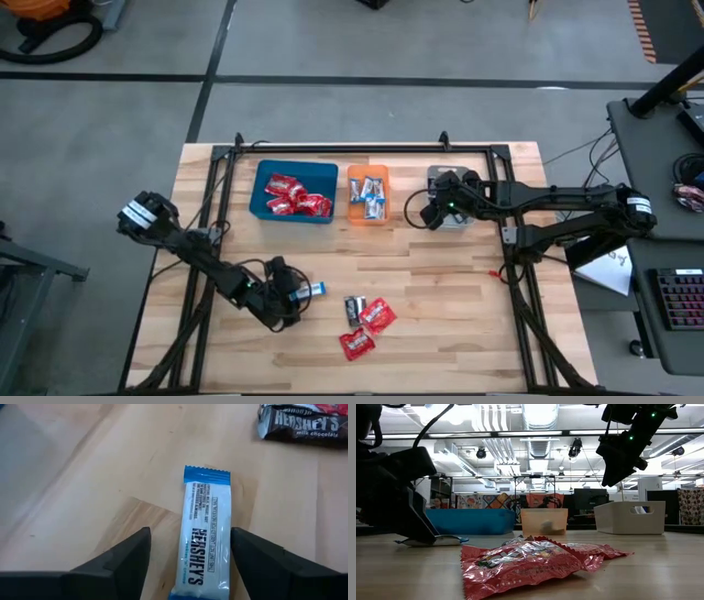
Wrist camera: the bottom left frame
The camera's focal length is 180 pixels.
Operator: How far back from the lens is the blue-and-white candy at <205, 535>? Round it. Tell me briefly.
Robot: From where the picture was taken, the blue-and-white candy at <205, 535> is about 4 inches away.
